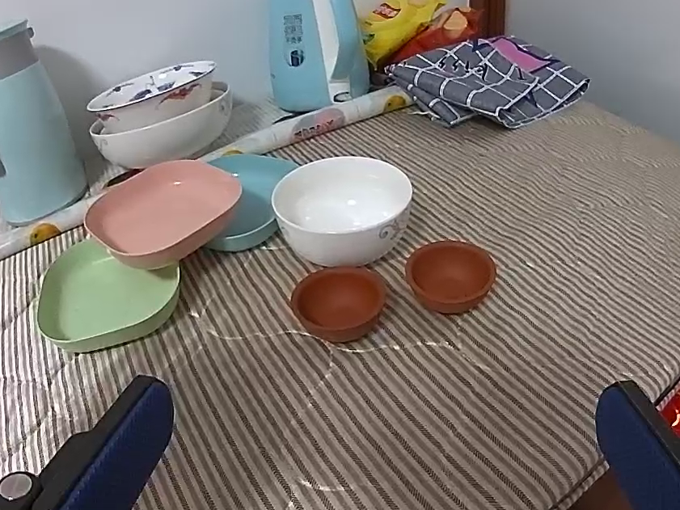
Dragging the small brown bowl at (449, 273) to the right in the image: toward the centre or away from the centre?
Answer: away from the centre
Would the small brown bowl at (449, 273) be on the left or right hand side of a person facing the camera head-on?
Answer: left
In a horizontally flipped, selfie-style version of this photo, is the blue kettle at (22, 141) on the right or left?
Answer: right
